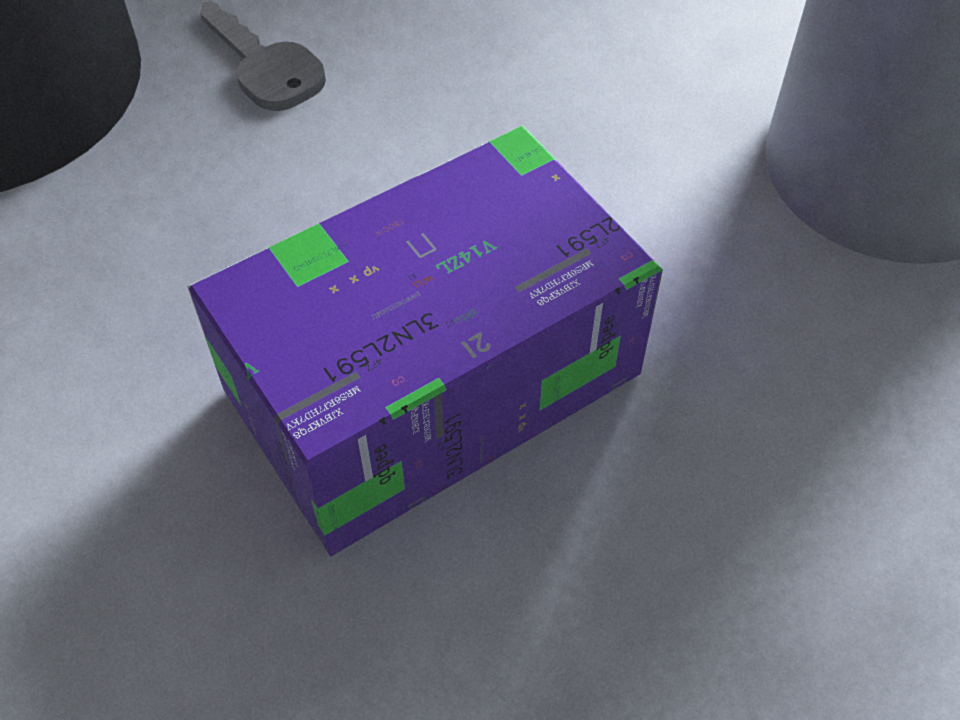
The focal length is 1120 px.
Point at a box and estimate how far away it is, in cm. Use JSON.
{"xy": [427, 332], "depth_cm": 21.3}
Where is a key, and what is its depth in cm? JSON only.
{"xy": [268, 66], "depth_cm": 30.8}
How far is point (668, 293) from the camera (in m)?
0.27
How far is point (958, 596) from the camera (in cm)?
22.5
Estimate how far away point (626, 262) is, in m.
0.22
